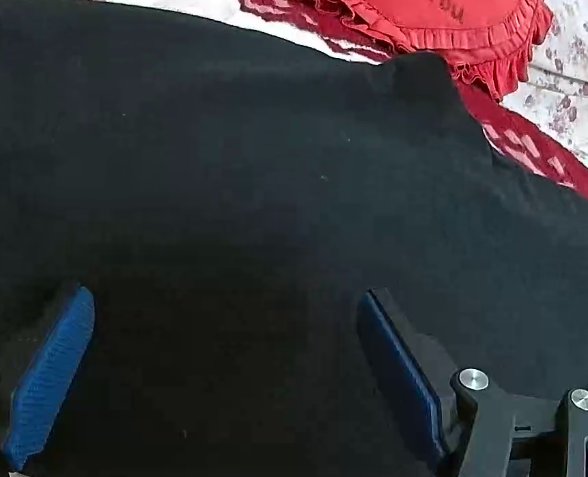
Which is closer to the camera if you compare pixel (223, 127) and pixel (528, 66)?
Pixel (223, 127), I think.
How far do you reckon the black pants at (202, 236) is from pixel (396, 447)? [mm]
That's roughly 97 mm.
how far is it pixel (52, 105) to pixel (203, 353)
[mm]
They're about 95 mm apart.
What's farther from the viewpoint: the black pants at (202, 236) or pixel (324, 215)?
Pixel (324, 215), by depth.
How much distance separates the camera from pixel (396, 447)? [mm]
That's 129 mm.
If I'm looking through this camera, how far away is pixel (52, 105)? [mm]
That's 119 mm.
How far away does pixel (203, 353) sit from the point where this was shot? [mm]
Its depth is about 117 mm.
